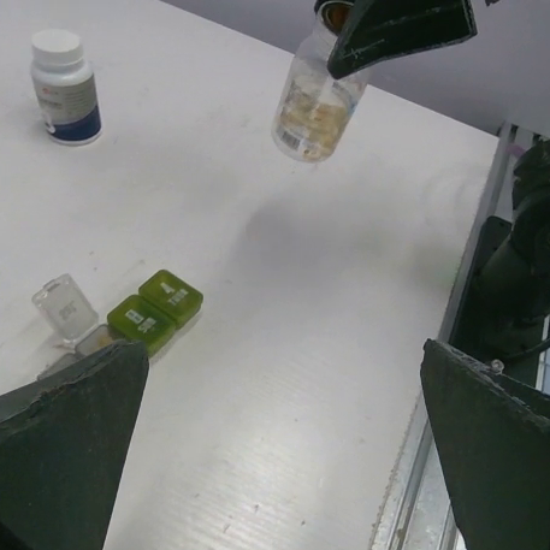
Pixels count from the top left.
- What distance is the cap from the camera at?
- 379 mm
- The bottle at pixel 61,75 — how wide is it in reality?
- 49 mm
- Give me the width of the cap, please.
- 37 mm
